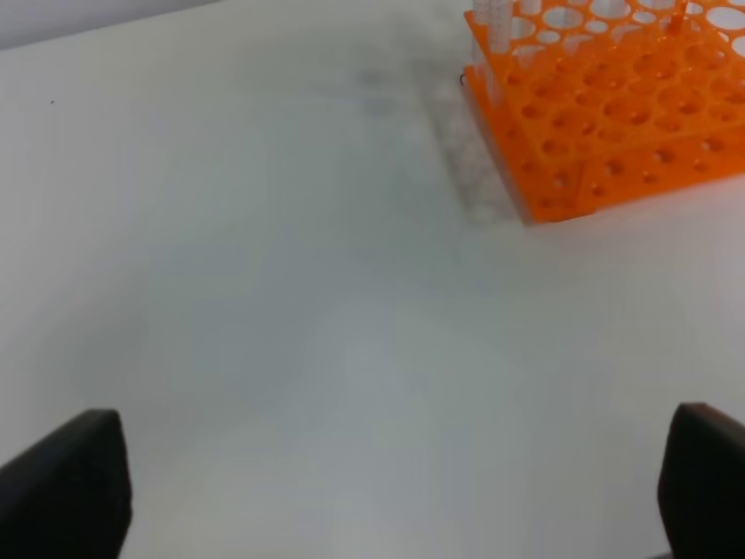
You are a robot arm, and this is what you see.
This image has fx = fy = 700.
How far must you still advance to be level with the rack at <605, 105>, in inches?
13.9 inches
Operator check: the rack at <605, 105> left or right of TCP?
right
